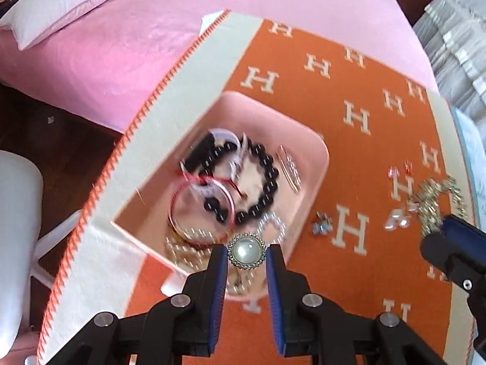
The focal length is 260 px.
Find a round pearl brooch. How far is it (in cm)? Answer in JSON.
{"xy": [246, 249], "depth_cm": 12.4}
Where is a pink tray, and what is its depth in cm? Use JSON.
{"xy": [313, 153], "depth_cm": 26.3}
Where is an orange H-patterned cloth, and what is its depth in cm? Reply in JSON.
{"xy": [363, 95], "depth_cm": 37.2}
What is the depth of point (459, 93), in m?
1.099
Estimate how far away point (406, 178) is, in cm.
31.2
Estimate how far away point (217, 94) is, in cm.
31.5
